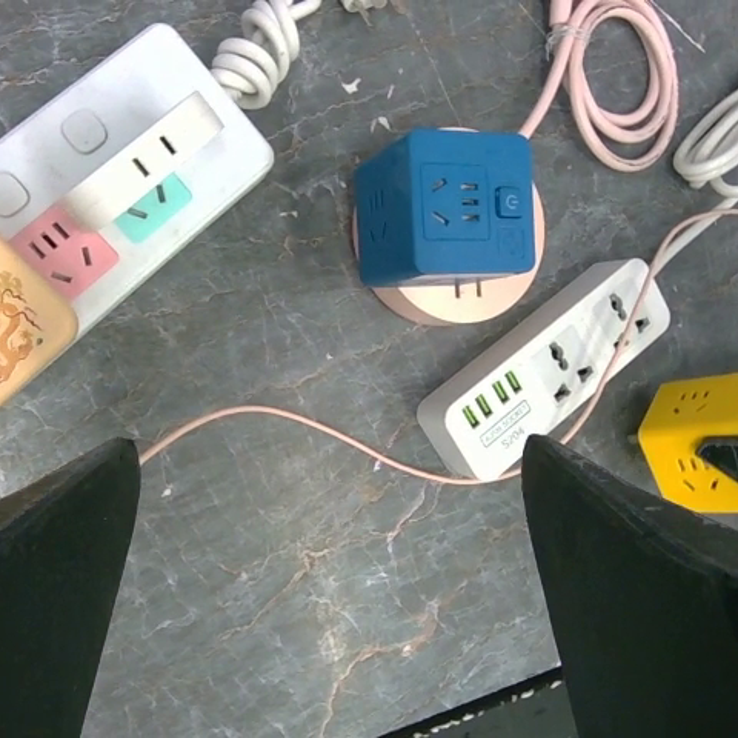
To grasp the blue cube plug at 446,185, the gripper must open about 0.078m.
